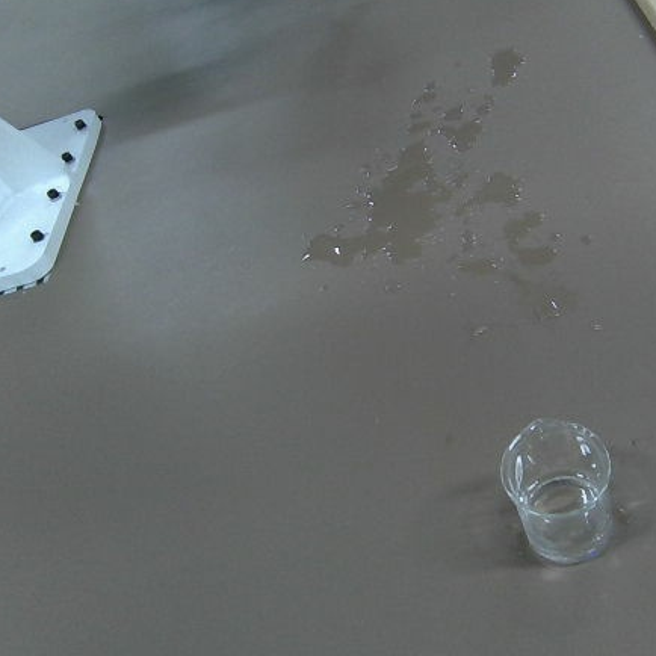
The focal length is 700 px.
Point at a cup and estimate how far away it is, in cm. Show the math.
Pixel: (553, 469)
Edges: (553, 420), (560, 563)
Apparent size = sqrt((560 - 553)^2 + (563 - 420)^2) = 143 px
Physical size: about 7.3 cm
Distance from the camera = focal length * physical size / apparent size = 700 * 7.3 / 143 = 35.7 cm
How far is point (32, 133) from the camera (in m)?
0.78
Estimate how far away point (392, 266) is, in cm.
51.8
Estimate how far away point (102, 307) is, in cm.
57.7
